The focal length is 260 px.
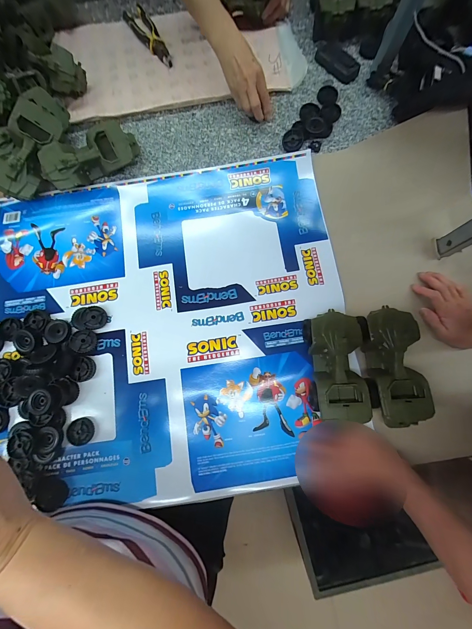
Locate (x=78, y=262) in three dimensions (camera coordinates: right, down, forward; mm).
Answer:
(-321, -105, 519)

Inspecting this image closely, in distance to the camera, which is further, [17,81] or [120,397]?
[17,81]

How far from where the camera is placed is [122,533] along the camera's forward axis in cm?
35.9

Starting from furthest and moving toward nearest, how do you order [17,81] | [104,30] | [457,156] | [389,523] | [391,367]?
[389,523]
[104,30]
[17,81]
[457,156]
[391,367]

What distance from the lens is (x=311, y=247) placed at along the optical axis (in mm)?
507

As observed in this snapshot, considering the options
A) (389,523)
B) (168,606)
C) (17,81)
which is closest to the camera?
(168,606)

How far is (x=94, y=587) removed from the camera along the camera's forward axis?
0.649 ft

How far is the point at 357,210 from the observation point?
531 millimetres

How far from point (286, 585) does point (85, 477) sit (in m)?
1.002

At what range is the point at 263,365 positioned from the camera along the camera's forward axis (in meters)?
0.471

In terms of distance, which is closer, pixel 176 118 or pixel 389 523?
pixel 176 118

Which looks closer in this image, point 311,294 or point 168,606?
point 168,606

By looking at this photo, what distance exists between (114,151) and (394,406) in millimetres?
684

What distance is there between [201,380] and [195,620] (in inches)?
11.63

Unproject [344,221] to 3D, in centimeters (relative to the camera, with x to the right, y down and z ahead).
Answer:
(22.7, -19.5, 53.7)

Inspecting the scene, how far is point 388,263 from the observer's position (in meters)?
0.534

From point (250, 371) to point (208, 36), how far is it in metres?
0.657

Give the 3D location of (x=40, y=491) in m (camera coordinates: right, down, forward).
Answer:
(-0.326, 0.294, 0.425)

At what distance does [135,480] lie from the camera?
0.434m

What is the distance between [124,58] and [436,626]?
6.525ft

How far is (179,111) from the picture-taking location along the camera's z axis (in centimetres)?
58.0

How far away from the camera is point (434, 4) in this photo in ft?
1.758

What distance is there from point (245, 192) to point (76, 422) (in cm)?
54.7
